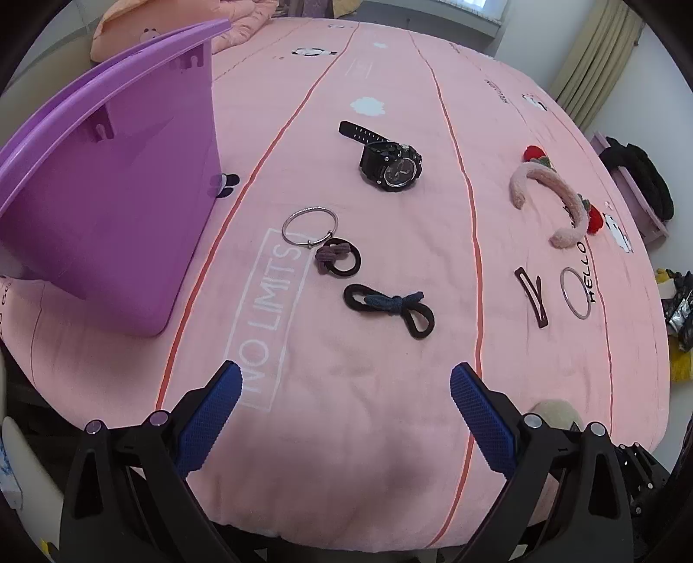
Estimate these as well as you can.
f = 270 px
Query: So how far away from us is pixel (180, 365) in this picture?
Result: ~6.8 inches.
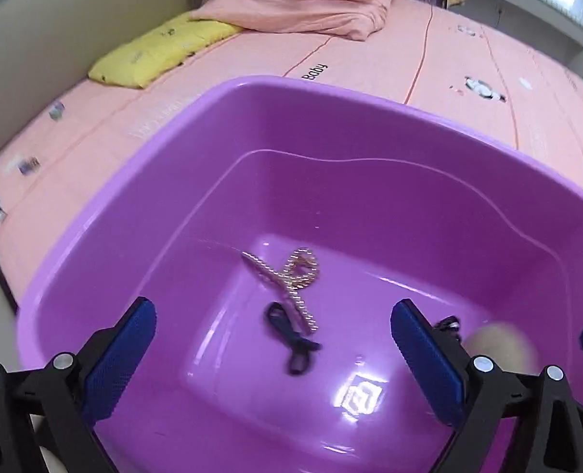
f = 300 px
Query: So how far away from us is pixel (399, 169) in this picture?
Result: ~8.7 inches.
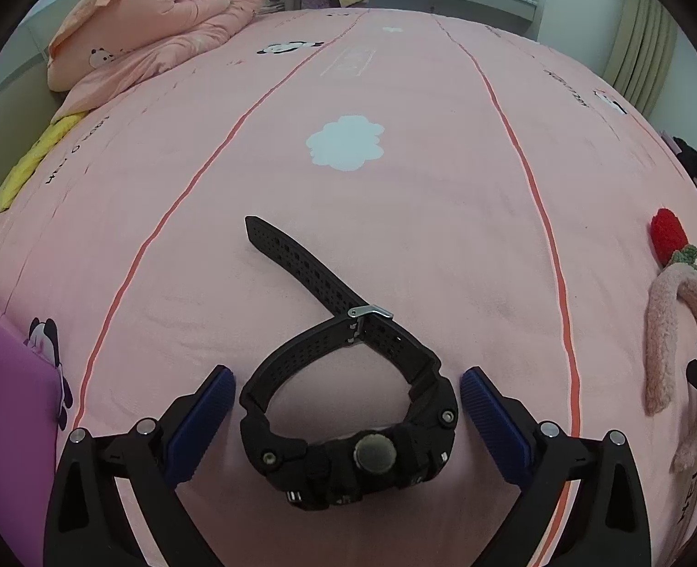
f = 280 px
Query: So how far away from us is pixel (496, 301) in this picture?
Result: ~4.8 inches.
